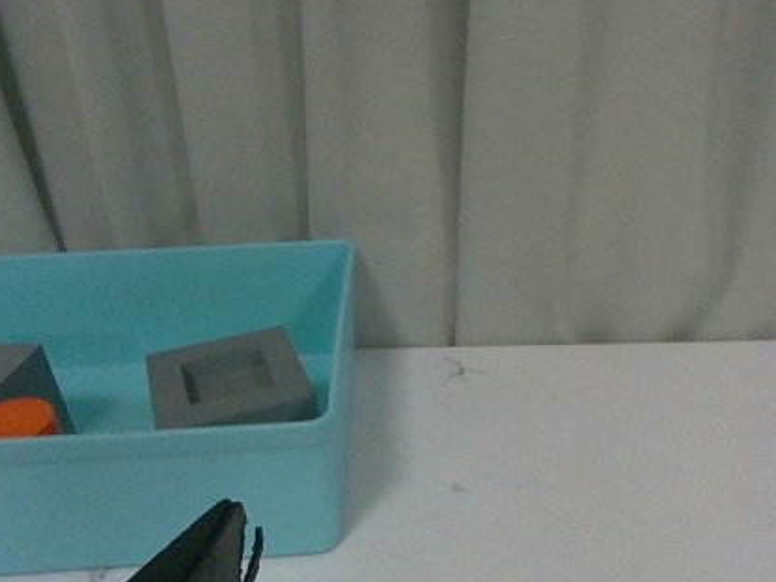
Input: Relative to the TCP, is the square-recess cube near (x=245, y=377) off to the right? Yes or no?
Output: No
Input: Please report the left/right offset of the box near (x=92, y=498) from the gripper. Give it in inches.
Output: 8.0 inches to the left
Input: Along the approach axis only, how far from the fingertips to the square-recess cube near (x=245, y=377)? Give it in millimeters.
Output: 316 millimeters
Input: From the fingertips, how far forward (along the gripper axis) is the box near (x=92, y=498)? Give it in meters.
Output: 0.222 meters
